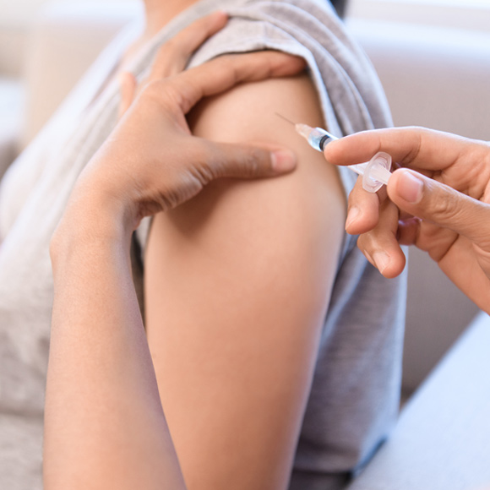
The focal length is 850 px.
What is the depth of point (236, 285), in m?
0.526
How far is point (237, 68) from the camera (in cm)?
55.0
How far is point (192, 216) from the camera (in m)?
0.549
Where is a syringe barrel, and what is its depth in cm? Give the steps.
Position in the image: (315, 136)
Endpoints: (296, 127), (329, 142)
Apparent size = √((329 - 296)² + (142 - 127)²) = 36 px
Real size ≈ 2.2 cm
Distance from the camera = focal length · real size / apparent size = 850 · 2.2 / 36 = 51.9 cm
